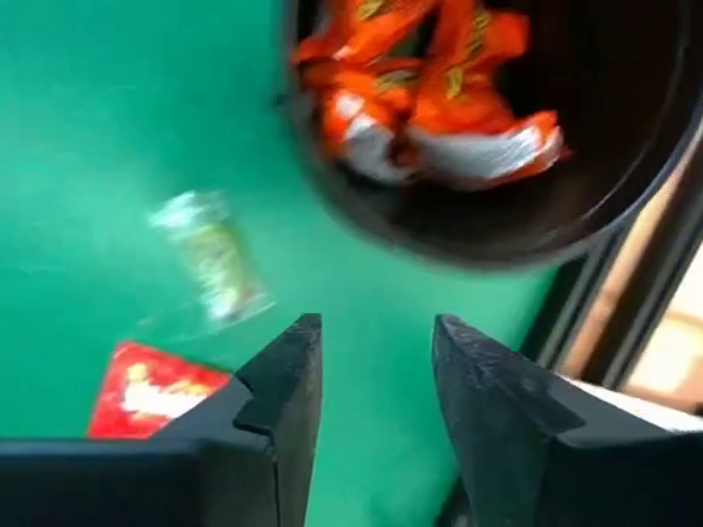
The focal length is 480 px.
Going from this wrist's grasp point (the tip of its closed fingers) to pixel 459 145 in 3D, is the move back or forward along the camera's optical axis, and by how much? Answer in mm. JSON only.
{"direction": "forward", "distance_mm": 87}

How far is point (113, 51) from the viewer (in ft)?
0.721

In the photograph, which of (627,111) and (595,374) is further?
(595,374)

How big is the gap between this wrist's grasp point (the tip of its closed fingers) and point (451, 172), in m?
0.113

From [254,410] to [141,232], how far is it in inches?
8.10

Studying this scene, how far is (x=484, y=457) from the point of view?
0.078m

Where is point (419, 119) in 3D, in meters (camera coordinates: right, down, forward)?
(0.030, -0.063, 0.208)

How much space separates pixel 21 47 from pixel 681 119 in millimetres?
275

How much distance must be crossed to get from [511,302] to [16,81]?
28.8cm

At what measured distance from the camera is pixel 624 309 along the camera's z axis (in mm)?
309

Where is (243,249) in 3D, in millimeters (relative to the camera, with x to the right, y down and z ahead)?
(-57, -7, 254)

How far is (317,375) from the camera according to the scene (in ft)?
0.295

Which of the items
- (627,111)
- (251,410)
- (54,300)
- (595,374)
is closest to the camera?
(251,410)

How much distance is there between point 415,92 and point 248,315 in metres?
0.144

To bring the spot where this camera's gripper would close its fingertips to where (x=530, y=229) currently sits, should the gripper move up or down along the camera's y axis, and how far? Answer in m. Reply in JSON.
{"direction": "up", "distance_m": 0.031}

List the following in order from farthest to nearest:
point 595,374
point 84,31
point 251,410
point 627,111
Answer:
point 595,374 > point 84,31 > point 627,111 > point 251,410

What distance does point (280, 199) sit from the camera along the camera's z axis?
25.3 cm

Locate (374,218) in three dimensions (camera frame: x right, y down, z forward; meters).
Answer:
(0.007, -0.014, 0.151)

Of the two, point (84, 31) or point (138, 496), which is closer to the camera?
point (138, 496)

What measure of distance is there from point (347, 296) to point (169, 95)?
0.460ft

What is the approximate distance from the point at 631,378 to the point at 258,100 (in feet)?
0.983

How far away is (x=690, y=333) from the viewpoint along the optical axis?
1.072 ft

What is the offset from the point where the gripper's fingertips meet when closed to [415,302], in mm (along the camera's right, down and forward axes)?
(29, 5, 175)

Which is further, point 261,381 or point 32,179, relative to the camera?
point 32,179

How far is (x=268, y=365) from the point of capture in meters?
0.079

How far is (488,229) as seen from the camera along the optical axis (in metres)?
0.179

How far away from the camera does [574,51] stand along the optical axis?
207 millimetres
